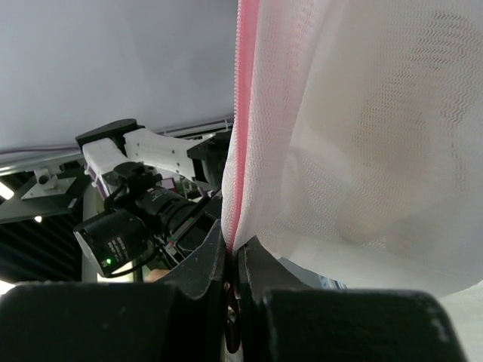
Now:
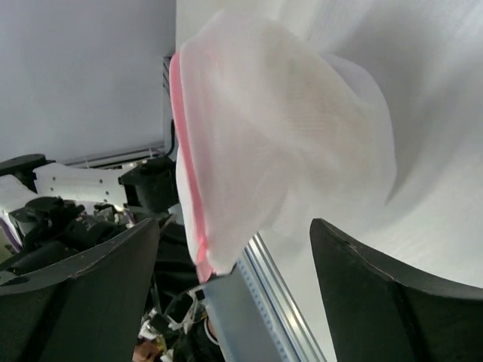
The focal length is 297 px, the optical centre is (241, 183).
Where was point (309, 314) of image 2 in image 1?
hidden
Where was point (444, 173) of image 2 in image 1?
out of view
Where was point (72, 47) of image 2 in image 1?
[147, 14]
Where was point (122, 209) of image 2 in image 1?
[191, 182]
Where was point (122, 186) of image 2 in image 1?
[190, 159]
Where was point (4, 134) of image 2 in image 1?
[94, 106]
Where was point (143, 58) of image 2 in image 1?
[218, 21]
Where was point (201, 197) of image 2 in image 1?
moved
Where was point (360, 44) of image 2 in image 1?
out of view
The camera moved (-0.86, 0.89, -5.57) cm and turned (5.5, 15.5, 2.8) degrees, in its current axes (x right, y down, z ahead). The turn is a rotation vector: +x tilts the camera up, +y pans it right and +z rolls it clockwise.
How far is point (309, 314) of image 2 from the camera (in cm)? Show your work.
Match in image 1: hidden, so can't triangulate
Depth by eye ≈ 36.3 cm
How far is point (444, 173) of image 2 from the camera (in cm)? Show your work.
Match in image 1: out of view, so can't triangulate
Depth by eye ≈ 17.5 cm
